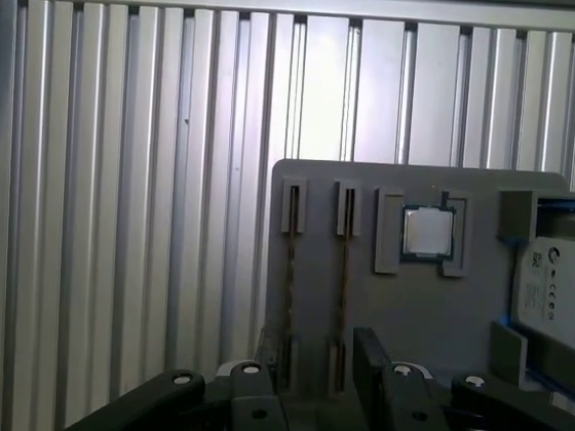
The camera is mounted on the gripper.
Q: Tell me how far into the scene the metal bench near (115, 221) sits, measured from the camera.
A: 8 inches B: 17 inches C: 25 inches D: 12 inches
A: D
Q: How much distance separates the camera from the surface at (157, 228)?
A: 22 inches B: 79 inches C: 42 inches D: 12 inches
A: D
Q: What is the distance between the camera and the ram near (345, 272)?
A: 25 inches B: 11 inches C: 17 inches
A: B
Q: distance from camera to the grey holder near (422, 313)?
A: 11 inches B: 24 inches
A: A
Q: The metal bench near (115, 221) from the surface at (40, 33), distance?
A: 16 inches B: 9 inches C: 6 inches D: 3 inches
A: C
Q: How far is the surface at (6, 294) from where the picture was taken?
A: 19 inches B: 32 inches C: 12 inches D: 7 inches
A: C
